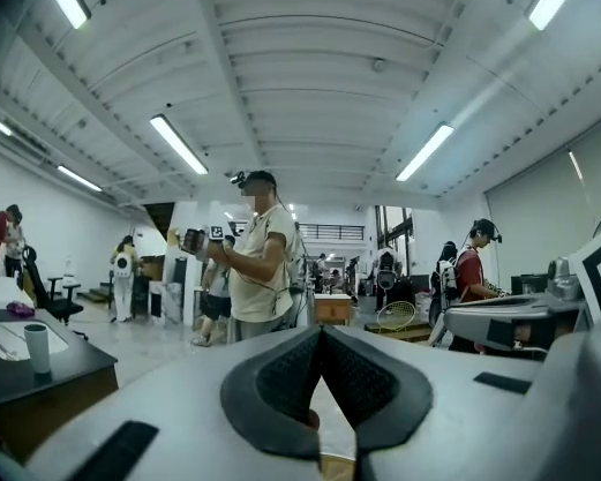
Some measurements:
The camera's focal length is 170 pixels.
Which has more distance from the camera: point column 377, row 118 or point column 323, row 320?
That would be point column 323, row 320.
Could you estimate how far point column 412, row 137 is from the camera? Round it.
The camera is 6 feet from point column 412, row 137.
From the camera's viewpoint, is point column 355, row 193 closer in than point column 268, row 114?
nope
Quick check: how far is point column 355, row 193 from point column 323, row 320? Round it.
Approximately 8 feet.
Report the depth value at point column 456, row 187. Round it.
8 feet.
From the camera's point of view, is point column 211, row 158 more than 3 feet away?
yep
